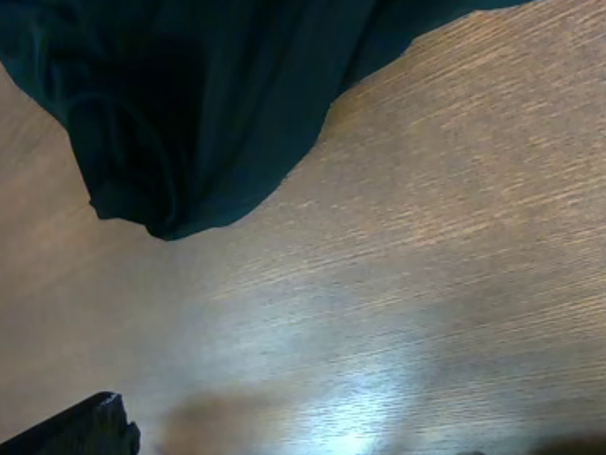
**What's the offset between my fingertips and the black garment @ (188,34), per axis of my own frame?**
The fingertips need to go 0.114 m left, 0.041 m up and 0.257 m forward.

